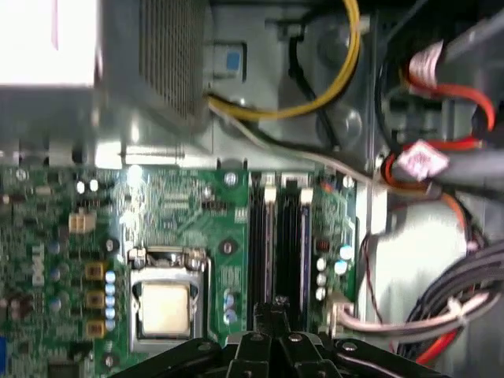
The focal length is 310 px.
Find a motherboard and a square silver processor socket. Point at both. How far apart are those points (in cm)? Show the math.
Motherboard: pixel (134, 261), depth ≈ 19.5 cm
Square silver processor socket: pixel (165, 301), depth ≈ 19.3 cm
Difference across the image ≈ 3.1 cm
Depth difference = 19.5 − 19.3 = 0.2 cm
Distance = √(difference across the image² + depth difference²) = √(3.1² + 0.2²) = 3.1 cm
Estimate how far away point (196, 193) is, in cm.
19.7
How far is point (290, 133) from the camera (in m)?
0.204
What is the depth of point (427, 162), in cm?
12.2
